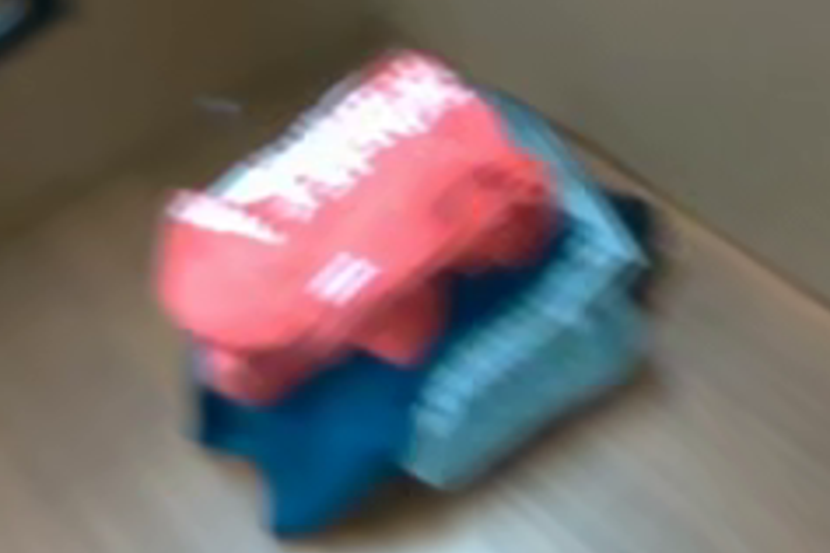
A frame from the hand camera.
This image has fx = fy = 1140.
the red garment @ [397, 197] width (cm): 23
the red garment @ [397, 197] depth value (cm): 69
